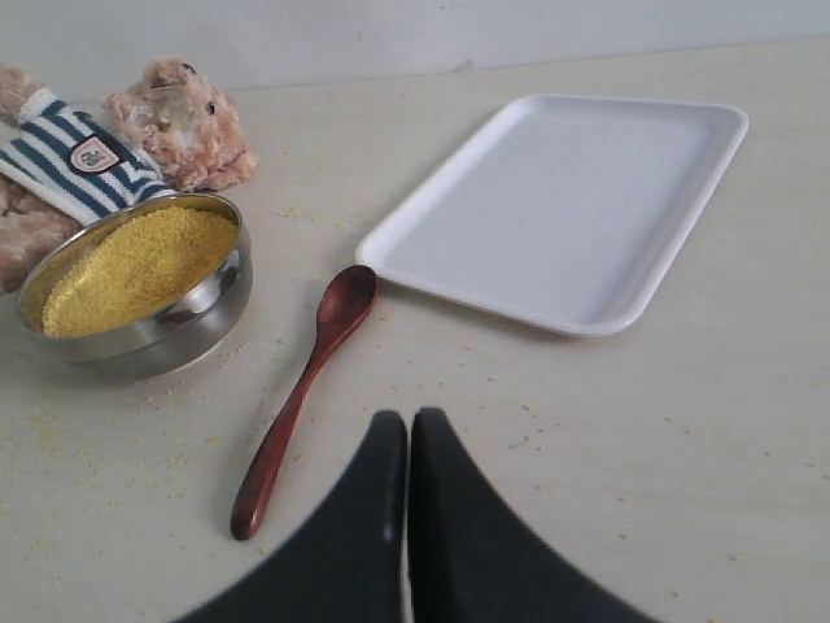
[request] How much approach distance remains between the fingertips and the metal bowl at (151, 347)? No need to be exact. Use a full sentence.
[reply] The metal bowl at (151, 347) lies ahead of the gripper tips, along the gripper axis, by 22 centimeters.
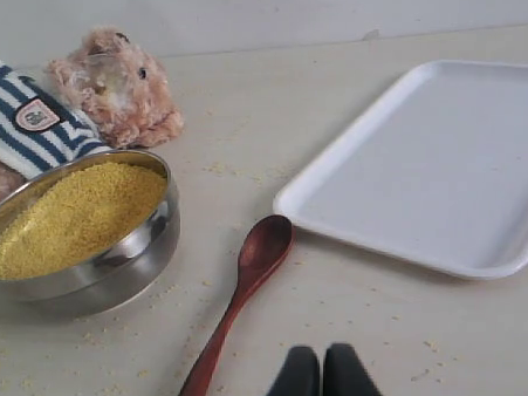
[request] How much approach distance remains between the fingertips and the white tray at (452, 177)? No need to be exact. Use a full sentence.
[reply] The white tray at (452, 177) lies ahead of the gripper tips, along the gripper axis, by 32 centimeters.
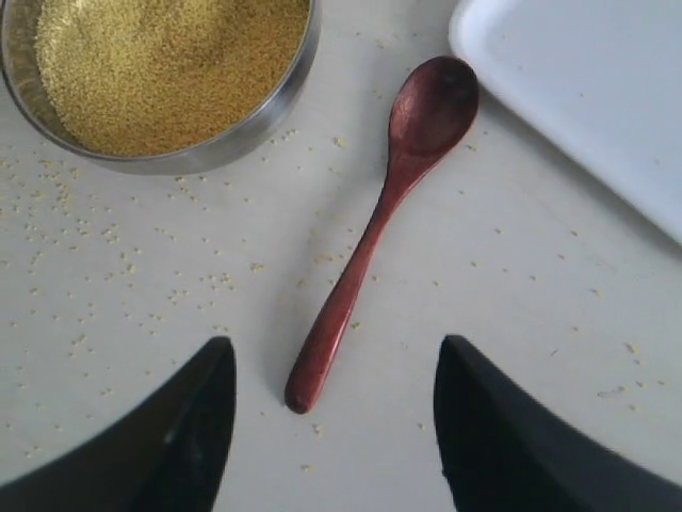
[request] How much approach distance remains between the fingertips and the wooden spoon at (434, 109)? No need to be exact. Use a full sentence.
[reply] The wooden spoon at (434, 109) lies ahead of the gripper tips, along the gripper axis, by 16 centimeters.
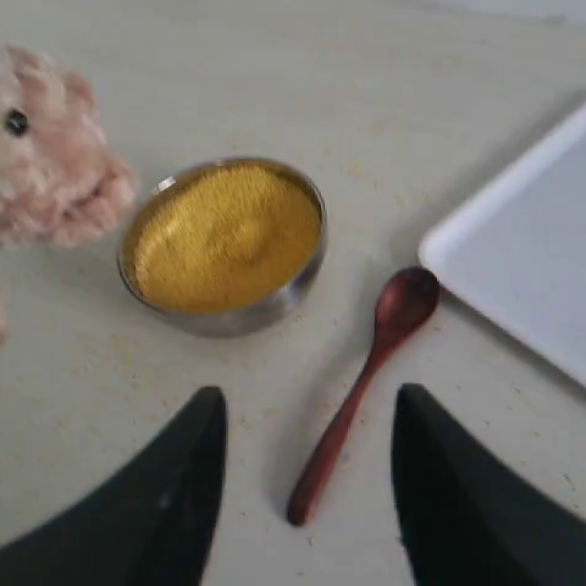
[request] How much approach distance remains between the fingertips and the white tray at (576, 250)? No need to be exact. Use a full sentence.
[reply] The white tray at (576, 250) lies ahead of the gripper tips, along the gripper axis, by 29 centimeters.
